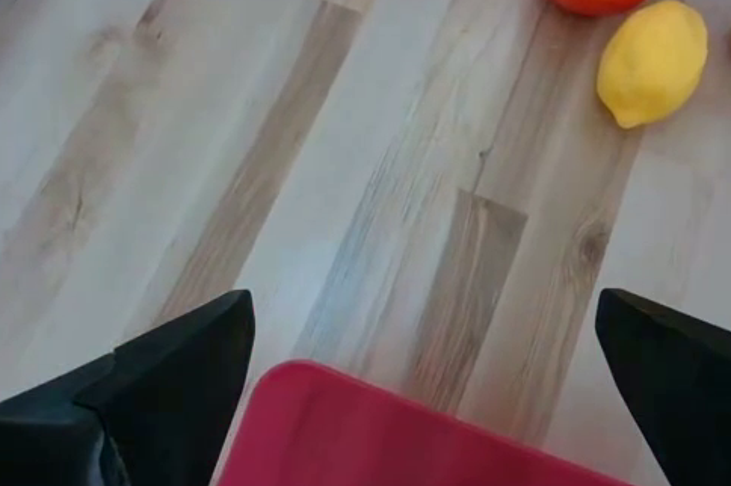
If the goal is alignment with the lemon, is the correct sideways move for the gripper right or left?
Right.
If the gripper moves 7.4 cm straight forward, do its fingertips overshoot the position level with the lemon?
No.
